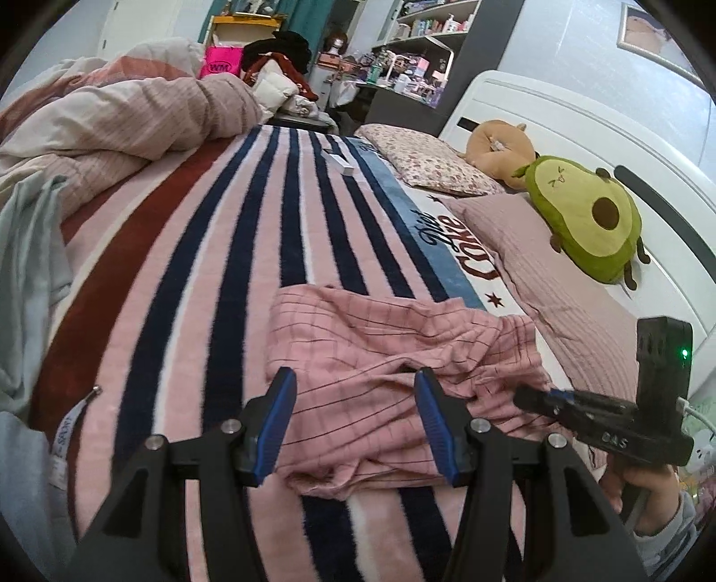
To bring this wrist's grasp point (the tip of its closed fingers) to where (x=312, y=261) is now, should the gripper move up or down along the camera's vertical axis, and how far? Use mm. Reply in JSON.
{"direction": "up", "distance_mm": 85}

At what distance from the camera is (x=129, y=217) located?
28.7 cm

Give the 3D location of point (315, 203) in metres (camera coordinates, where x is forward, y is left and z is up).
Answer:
(0.470, 0.072, 0.175)

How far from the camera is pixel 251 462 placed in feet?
0.21

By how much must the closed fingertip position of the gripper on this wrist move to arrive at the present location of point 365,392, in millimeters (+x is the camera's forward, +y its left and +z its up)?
(32, -6, -21)

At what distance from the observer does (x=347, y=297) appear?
22.0cm

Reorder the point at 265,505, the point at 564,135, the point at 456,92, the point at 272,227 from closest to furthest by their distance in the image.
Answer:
1. the point at 265,505
2. the point at 272,227
3. the point at 564,135
4. the point at 456,92

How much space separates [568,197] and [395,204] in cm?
44.0

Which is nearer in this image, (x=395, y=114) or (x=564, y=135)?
(x=564, y=135)

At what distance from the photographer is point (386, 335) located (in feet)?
0.72

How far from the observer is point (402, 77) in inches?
41.83

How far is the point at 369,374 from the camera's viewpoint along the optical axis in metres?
0.17

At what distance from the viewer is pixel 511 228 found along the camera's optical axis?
1.669ft

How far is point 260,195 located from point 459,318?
1.284ft

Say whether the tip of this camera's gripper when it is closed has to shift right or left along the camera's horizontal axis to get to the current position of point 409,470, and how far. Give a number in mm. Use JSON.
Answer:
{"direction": "right", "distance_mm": 36}

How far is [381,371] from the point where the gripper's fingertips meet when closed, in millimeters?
43

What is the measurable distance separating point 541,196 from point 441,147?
25.69 inches

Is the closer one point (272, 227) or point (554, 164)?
point (272, 227)

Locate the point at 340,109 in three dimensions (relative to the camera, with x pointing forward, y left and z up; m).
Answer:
(1.714, 0.116, 1.449)

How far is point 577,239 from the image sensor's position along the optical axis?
46.8cm

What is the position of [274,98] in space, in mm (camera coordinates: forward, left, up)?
(1258, 485, 1208)

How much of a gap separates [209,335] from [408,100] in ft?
4.42

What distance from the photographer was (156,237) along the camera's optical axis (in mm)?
281

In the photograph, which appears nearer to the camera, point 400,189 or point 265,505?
point 265,505

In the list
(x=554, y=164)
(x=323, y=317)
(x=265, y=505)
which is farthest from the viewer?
(x=554, y=164)

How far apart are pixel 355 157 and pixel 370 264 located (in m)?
0.57

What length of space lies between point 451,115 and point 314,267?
1312 mm
